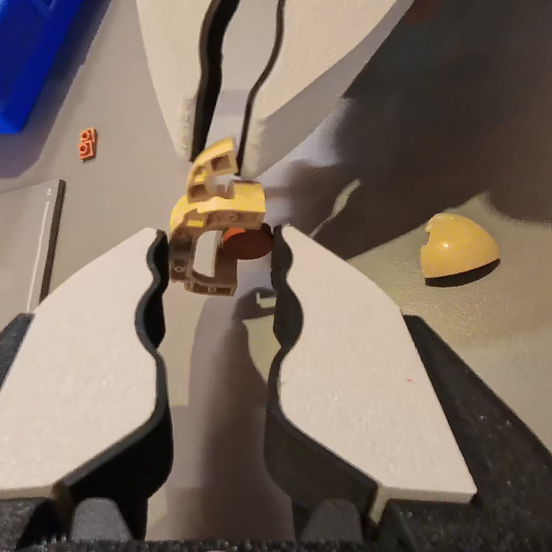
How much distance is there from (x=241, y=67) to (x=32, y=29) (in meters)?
0.113

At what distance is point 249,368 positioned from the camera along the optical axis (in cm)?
15.6

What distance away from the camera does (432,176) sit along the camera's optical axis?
0.164 meters

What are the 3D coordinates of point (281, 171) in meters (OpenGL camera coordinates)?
(0.001, 0.042, -0.182)

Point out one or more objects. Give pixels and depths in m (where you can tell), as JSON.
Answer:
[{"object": "small brown plate", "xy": [88, 143], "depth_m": 0.216}, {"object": "small tan lego assembly", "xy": [196, 257]}]

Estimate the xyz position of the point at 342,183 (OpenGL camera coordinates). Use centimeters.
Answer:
(2.3, 3.5, -17.3)

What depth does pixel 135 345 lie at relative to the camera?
0.270ft

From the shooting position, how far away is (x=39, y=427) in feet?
0.216

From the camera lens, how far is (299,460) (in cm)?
7.0

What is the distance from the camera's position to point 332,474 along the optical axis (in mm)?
67

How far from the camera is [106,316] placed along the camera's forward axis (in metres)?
0.088

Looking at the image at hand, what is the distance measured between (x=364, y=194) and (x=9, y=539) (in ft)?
0.479

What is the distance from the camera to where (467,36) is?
0.181 m
